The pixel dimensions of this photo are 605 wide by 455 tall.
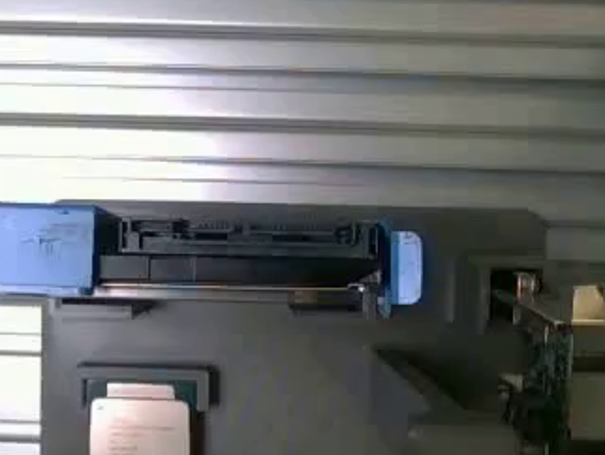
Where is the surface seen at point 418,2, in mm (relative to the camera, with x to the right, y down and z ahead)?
(50, -97, 333)

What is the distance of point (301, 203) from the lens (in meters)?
0.329

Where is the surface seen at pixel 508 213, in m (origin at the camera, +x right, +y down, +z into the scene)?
(0.088, -0.006, 0.326)

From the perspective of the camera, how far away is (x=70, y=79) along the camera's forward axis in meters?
0.328

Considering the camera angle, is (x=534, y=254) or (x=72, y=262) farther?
(x=534, y=254)

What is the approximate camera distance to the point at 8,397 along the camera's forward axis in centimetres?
32.0

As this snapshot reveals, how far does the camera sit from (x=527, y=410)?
0.860 feet

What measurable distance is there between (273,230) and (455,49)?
193mm

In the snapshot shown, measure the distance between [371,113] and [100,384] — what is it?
16.5cm

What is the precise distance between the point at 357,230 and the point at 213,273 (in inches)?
1.37

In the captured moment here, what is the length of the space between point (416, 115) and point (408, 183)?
0.098 feet

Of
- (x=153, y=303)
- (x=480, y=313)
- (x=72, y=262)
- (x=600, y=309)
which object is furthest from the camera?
(x=153, y=303)

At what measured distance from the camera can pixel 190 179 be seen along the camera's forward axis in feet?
1.076

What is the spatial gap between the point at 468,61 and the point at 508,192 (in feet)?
0.197

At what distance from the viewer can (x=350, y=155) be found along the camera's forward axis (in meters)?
0.331

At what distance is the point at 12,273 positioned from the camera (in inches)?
6.39

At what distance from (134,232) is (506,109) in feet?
0.698

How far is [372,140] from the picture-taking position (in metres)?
0.331

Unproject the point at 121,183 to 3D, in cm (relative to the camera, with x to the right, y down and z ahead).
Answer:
(-8.1, -1.9, 32.7)

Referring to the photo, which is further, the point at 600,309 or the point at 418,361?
the point at 418,361

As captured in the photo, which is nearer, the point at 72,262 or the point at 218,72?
the point at 72,262

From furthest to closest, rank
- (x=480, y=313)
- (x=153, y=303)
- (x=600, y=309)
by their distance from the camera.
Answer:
(x=153, y=303) > (x=480, y=313) > (x=600, y=309)

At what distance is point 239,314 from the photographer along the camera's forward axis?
0.318 meters
